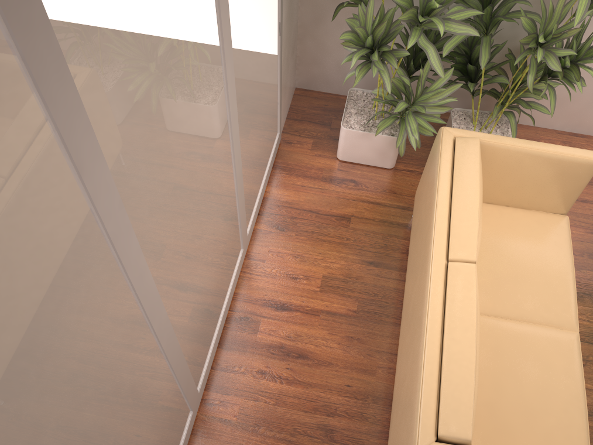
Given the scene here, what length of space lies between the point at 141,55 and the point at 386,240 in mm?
2318

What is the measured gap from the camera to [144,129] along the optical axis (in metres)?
1.44

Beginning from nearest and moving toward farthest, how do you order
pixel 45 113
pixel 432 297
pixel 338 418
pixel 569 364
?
pixel 45 113 < pixel 432 297 < pixel 569 364 < pixel 338 418

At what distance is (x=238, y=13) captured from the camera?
2191 mm

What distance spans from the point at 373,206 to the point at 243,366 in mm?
1417

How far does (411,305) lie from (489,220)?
79 centimetres

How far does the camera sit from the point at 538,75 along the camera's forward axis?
11.3ft

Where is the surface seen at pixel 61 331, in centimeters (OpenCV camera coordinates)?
(-54, 25, 116)

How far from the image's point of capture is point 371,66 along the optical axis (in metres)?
3.03

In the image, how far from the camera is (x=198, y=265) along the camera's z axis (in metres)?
2.22

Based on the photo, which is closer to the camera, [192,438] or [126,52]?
[126,52]

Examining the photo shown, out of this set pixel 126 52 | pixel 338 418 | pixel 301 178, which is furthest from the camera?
pixel 301 178

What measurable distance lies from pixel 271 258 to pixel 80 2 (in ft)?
7.64

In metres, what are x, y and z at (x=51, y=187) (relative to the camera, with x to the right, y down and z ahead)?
(-0.49, -0.07, 1.04)

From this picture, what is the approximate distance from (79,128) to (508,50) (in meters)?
3.22

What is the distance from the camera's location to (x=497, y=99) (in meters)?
3.96

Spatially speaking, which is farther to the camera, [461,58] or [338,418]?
[461,58]

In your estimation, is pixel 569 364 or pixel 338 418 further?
pixel 338 418

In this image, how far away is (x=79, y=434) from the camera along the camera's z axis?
1325 millimetres

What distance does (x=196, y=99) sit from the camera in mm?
1844

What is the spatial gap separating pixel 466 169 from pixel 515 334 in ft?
2.83

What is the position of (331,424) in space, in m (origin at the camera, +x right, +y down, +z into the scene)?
(0.18, 1.07, 2.66)

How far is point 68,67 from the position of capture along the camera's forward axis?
1.04 metres
